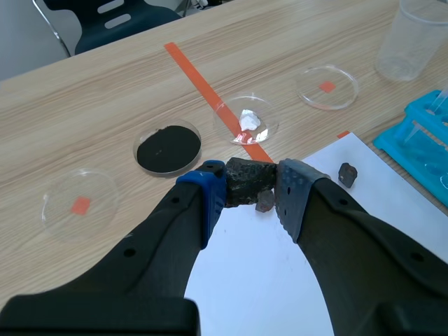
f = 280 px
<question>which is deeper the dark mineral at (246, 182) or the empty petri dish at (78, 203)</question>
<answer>the empty petri dish</answer>
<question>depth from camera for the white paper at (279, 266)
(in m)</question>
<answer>0.284 metres</answer>
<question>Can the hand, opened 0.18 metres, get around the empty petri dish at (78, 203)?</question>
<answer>yes</answer>
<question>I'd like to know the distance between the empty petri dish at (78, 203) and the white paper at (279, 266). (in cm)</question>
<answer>24.5 centimetres</answer>
